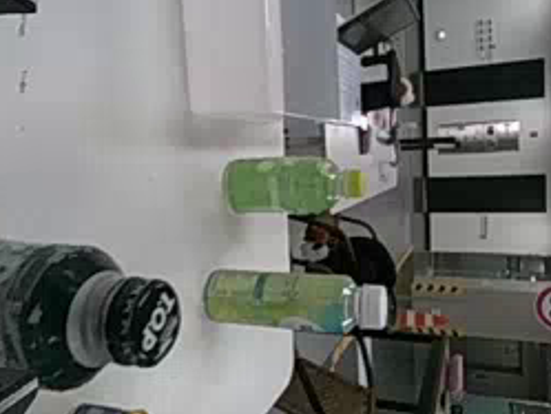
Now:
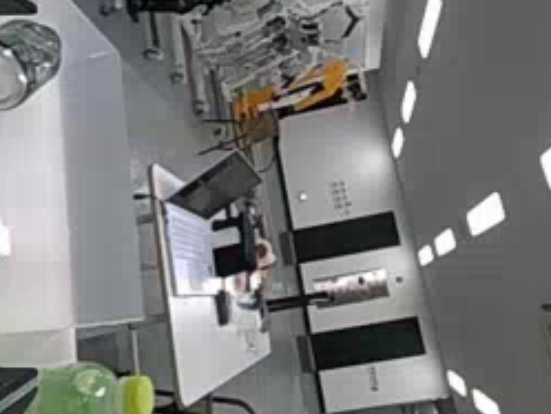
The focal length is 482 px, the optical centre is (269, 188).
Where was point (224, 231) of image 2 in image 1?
[373, 67]
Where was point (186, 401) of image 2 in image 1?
[332, 211]
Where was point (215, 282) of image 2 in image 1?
[360, 115]
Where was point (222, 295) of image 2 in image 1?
[365, 128]
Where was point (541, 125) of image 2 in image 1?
out of view
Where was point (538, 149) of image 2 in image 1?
out of view
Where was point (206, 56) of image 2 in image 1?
out of view
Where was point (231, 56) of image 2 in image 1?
out of view
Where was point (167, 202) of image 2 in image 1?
[328, 36]
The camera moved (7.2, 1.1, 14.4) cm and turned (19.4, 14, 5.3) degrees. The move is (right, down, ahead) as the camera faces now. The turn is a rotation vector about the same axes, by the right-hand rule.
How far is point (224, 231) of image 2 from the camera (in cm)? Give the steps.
Match in image 1: (373, 67)
Lens distortion: small
Without the rotation = (373, 67) rotated by (-19.4, -14, -5.3) degrees = (248, 231)
Parallax in x = 248 - 224 = 24 px
Pixels from centre = 248 - 269 = -21 px
Depth = (focal length · move right - pixels from centre · move ahead) / parallax = (482 · 7.2 - (-21) · 14.4) / 24 = (3470.4 - (-302.4)) / 24 = 3772.8 / 24 = 157.2 cm
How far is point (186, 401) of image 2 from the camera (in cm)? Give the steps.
Match in image 1: (332, 211)
Lens distortion: small
Without the rotation = (332, 211) rotated by (-19.4, -14, -5.3) degrees = (223, 383)
Parallax in x = 223 - 186 = 37 px
Pixels from centre = 223 - 269 = -46 px
Depth = (focal length · move right - pixels from centre · move ahead) / parallax = (482 · 7.2 - (-46) · 14.4) / 37 = (3470.4 - (-662.4)) / 37 = 4132.8 / 37 = 111.7 cm
